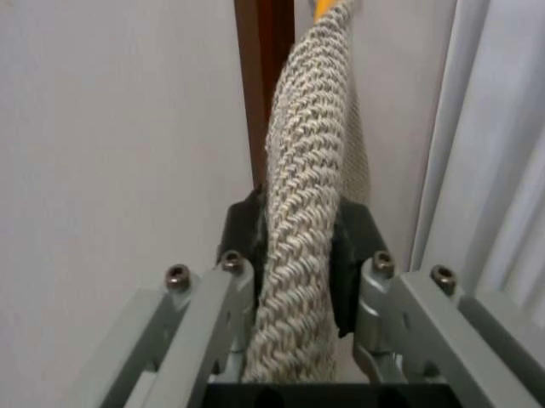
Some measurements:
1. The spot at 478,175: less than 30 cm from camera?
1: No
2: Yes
1
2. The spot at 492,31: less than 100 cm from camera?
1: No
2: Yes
2
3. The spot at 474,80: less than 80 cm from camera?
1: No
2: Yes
2
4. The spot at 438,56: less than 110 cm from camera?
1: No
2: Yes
2
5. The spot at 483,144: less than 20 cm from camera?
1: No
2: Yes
1
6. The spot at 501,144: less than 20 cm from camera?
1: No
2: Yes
1
